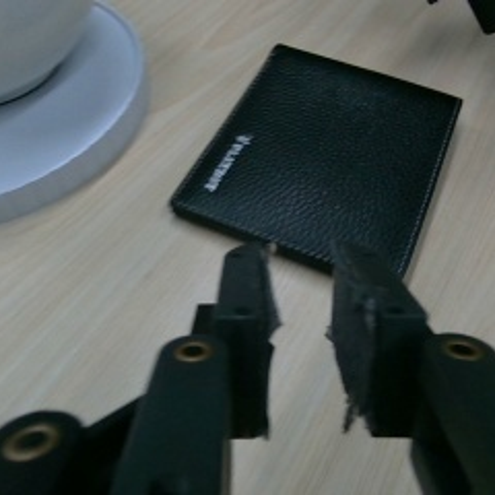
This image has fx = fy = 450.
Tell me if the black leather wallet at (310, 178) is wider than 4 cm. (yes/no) Yes.
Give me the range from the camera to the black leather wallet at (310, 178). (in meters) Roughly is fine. Estimated at 0.19 m.
